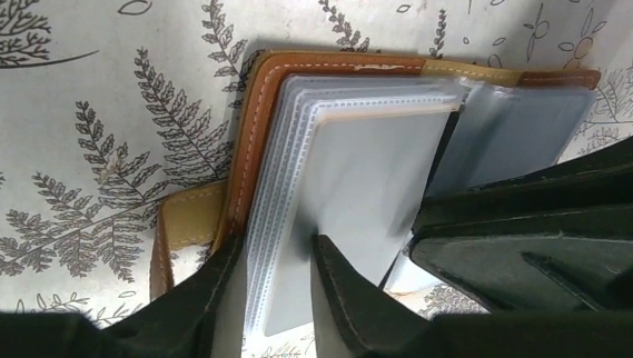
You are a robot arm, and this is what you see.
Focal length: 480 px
What depth would a depth sensor at the camera report for the point at (249, 175)?
A: 13.1 centimeters
B: 4.4 centimeters
C: 7.6 centimeters
D: 2.5 centimeters
=> A
From the camera's point of view, which is nearer: the point at (536, 127) or the point at (137, 294)?
A: the point at (137, 294)
B: the point at (536, 127)
=> A
Say which is more distant from the camera: the point at (393, 260) or the point at (60, 19).
A: the point at (393, 260)
B: the point at (60, 19)
=> A
Camera distance of the point at (122, 288)?
A: 9.4 centimeters
B: 6.2 centimeters
C: 14.2 centimeters
=> C
What's the distance to the point at (139, 275) from the camera position?
A: 14.2 centimeters
B: 4.1 centimeters
C: 7.7 centimeters
=> A
Distance from the point at (249, 175) to the point at (536, 127)?
A: 17.4 centimeters
B: 26.5 centimeters
C: 11.5 centimeters
D: 7.6 centimeters
=> C
